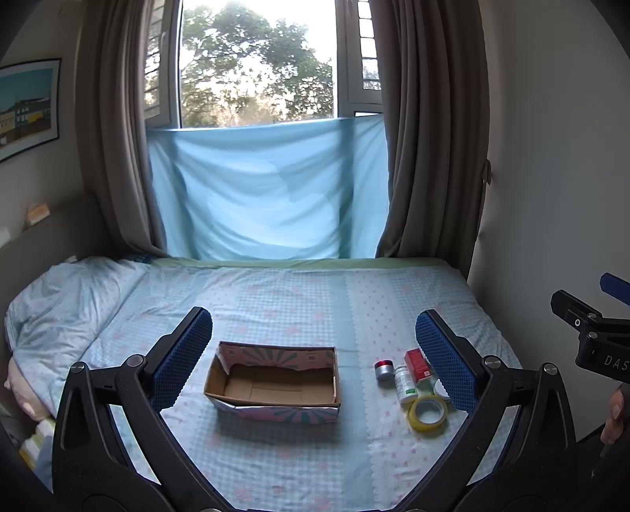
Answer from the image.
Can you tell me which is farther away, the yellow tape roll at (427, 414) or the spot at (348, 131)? Looks like the spot at (348, 131).
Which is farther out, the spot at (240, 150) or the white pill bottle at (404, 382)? The spot at (240, 150), I'd say.
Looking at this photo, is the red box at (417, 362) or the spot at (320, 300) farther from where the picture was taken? That would be the spot at (320, 300).
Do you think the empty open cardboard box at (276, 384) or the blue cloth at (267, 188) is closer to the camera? The empty open cardboard box is the nearer one.
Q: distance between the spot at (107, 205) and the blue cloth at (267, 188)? I get 90.9 cm.
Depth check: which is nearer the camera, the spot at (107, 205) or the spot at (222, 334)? Should be the spot at (222, 334).
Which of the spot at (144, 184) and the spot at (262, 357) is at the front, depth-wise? It looks like the spot at (262, 357) is nearer.
